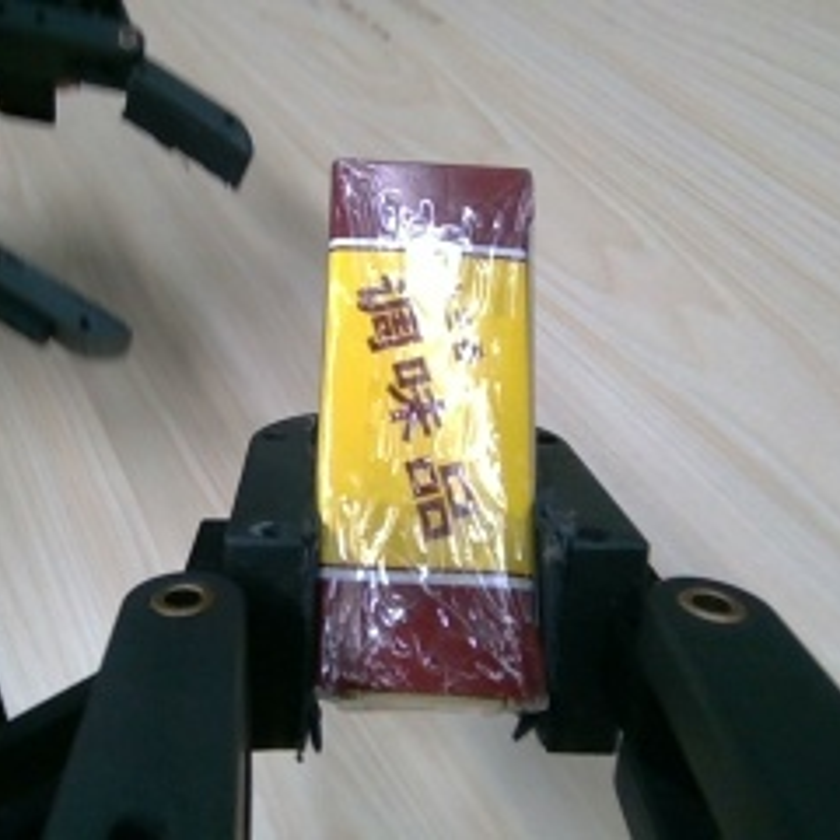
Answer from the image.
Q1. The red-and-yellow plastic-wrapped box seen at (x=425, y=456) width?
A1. Around 24 millimetres across.

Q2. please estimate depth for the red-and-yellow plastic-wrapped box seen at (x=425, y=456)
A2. 85 millimetres from the camera.

